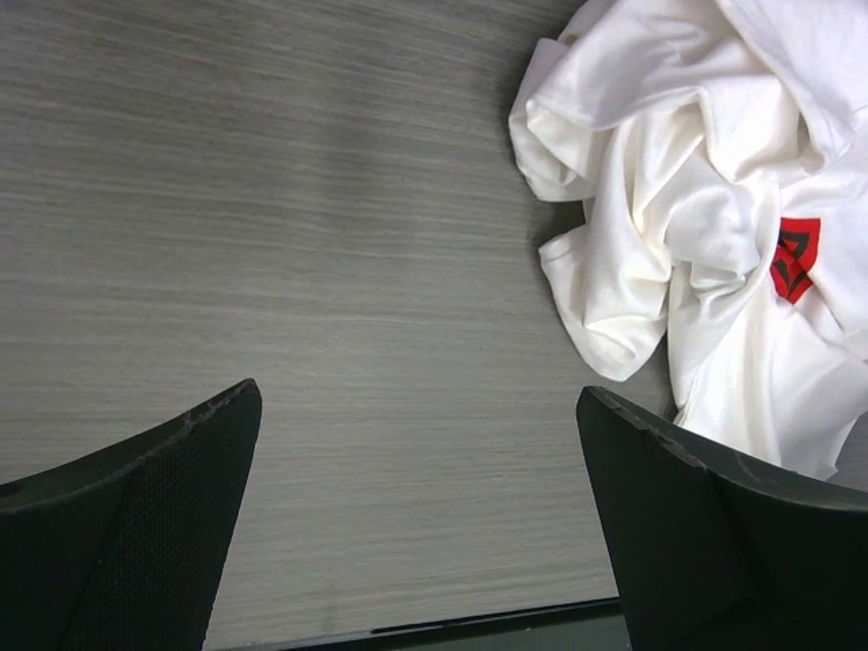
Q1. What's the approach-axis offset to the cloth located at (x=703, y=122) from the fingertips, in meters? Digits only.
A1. 0.143

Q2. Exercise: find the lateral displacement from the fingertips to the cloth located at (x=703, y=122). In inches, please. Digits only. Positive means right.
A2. 5.0

